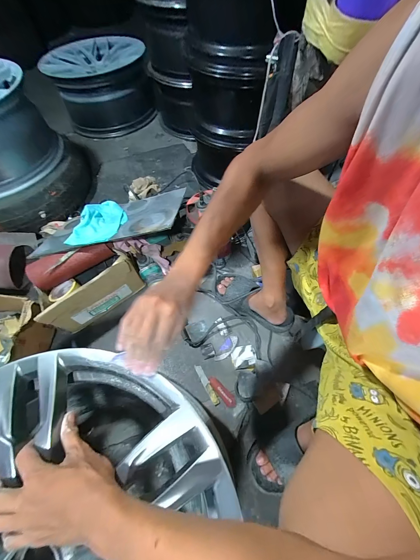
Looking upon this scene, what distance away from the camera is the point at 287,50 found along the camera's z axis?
407mm

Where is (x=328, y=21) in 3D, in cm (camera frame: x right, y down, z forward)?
(16.9, -36.9, 32.2)

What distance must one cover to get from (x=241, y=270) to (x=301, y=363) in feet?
1.155

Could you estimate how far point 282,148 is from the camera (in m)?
0.303

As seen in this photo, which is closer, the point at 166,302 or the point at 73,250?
the point at 166,302

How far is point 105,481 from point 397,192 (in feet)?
1.401

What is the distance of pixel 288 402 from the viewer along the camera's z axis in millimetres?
610

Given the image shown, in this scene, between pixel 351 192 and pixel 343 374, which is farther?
pixel 343 374

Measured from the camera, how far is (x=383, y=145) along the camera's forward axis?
0.205 meters

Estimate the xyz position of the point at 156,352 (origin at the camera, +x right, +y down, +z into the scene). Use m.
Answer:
(-0.074, 0.100, 0.318)

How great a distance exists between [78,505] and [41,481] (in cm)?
5.3

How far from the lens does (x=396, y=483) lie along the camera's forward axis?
22.8 centimetres

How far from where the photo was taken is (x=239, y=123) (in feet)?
2.592

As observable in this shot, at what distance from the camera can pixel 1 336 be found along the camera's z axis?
698 mm

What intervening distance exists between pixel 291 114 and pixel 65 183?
0.968 m

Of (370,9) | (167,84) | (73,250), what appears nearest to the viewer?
(370,9)

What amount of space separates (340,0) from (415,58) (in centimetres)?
26.1

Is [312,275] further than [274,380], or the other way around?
[274,380]

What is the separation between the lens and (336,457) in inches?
10.41

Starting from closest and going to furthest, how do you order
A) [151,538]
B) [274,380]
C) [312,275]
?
1. [151,538]
2. [312,275]
3. [274,380]

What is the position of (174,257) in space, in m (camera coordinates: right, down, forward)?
(-0.131, -0.085, 0.855)

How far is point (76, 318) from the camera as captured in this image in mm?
696

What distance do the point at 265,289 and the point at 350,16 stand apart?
495 mm
